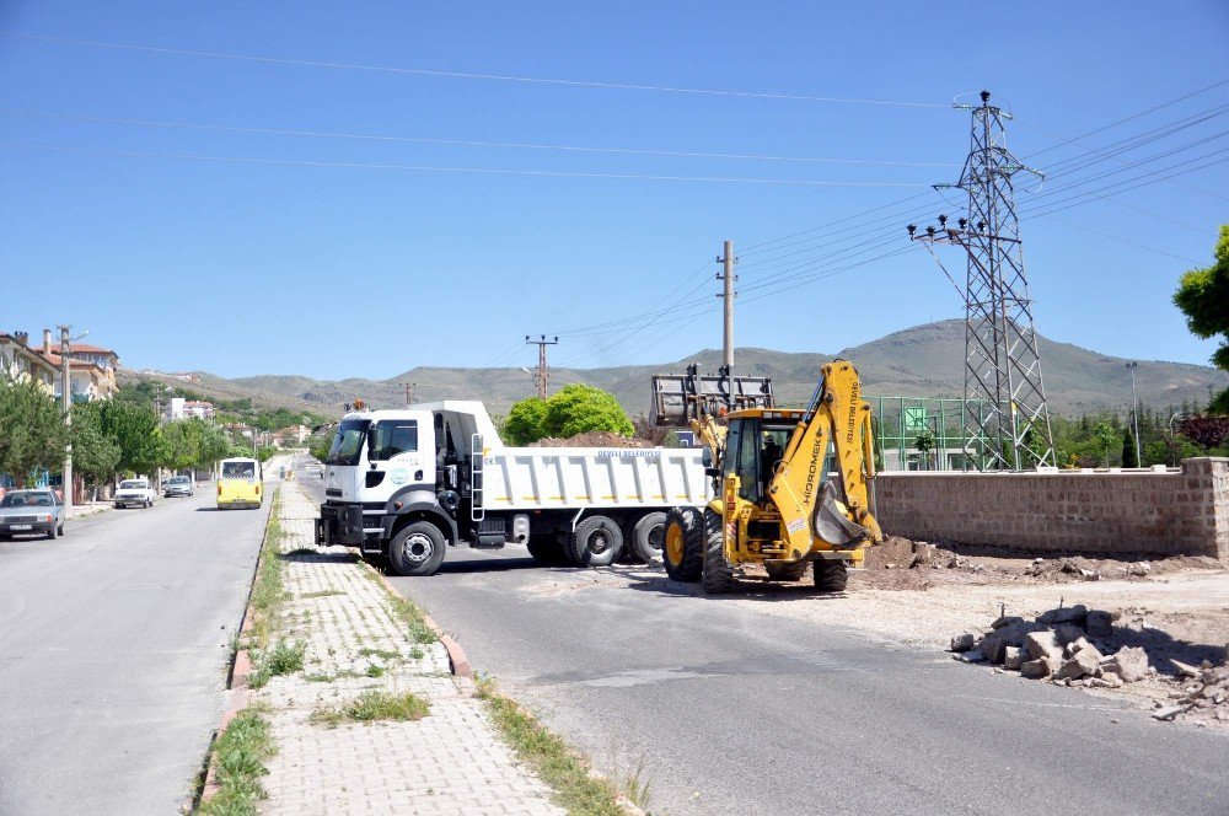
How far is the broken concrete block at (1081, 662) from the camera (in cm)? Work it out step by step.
Opposite edges: (1055, 677), (1098, 650)
Actual span: about 45.5 cm
Span in the image = sqrt((1098 - 1055)^2 + (677 - 650)^2) = 51 px
Focal length: about 1080 px
Depth = focal length * actual span / span in the image = 1080 * 45.5 / 51 = 963.5 cm
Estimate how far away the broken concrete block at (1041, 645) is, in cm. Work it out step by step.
Opposite edges: (1025, 647), (1062, 647)
Actual span: about 35.0 cm
Span in the image = 1062 - 1025 = 37 px
Depth = focal length * actual span / span in the image = 1080 * 35.0 / 37 = 1021.6 cm
